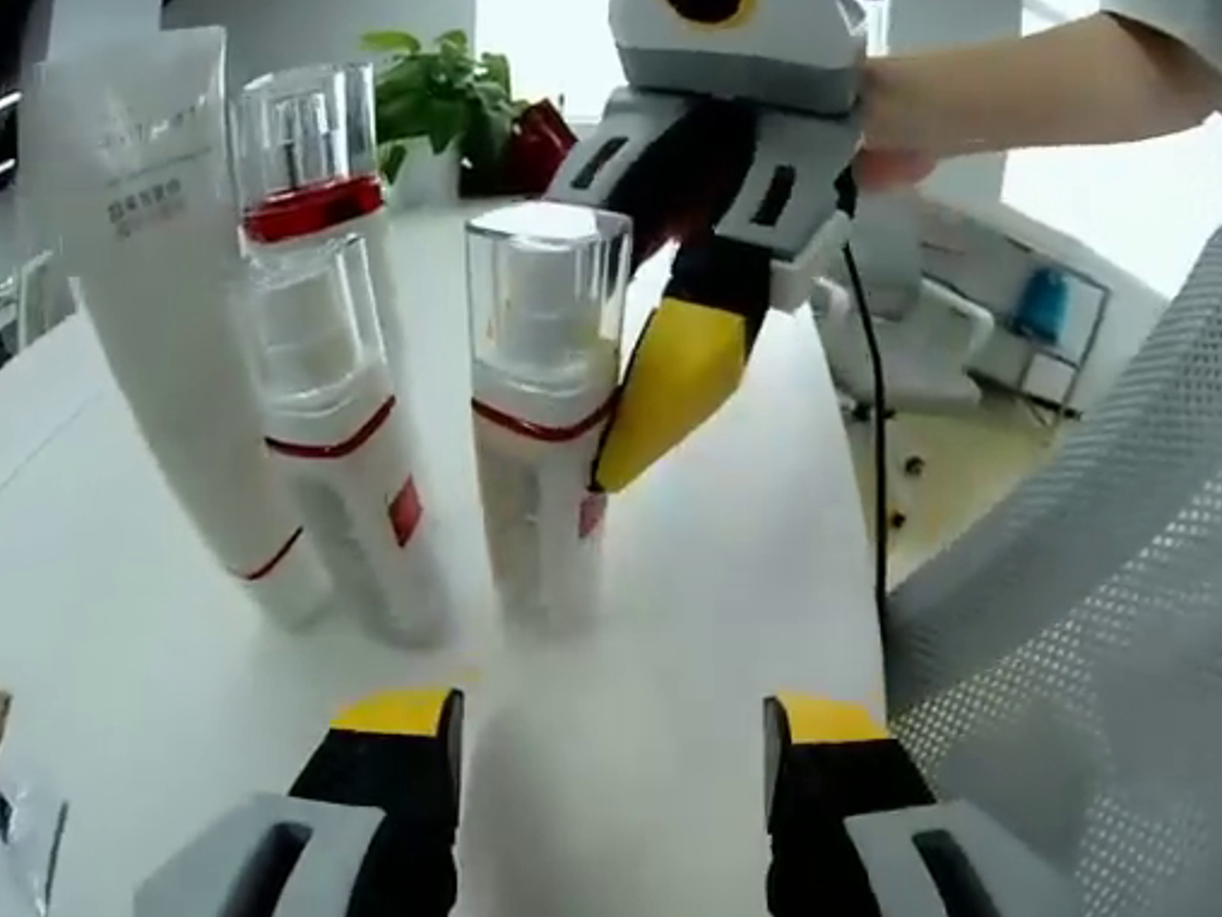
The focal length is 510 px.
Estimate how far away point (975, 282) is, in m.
1.630
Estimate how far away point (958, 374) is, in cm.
123.5
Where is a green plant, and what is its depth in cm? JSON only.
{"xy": [441, 95], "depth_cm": 61.6}
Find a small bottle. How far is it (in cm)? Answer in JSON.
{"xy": [547, 265], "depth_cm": 8.7}
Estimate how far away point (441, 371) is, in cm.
29.1
